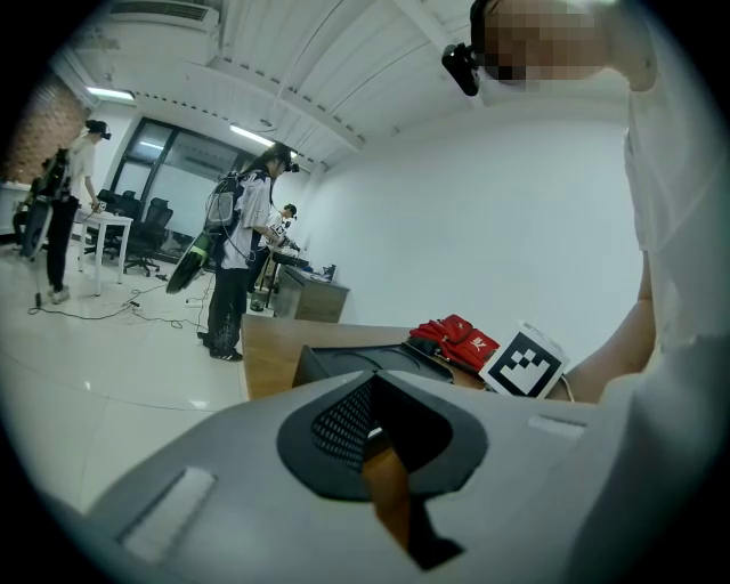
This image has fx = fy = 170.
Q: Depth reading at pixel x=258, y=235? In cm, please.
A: 97.9
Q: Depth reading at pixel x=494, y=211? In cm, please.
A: 88.7
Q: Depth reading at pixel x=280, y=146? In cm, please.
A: 90.6
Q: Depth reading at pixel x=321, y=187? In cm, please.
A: 288.7
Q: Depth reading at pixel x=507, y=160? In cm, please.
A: 82.3
